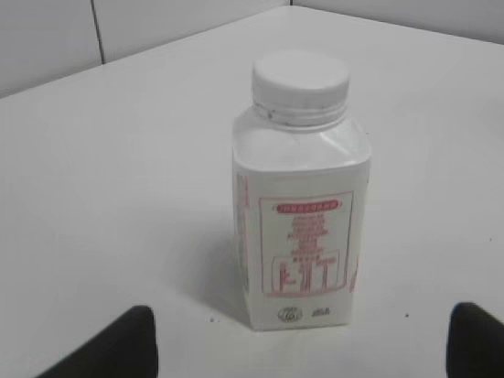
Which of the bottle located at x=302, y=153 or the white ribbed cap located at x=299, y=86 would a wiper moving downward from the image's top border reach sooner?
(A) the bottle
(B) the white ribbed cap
(B)
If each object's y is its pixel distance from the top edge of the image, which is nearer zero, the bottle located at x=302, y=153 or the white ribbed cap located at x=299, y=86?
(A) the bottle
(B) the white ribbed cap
(B)
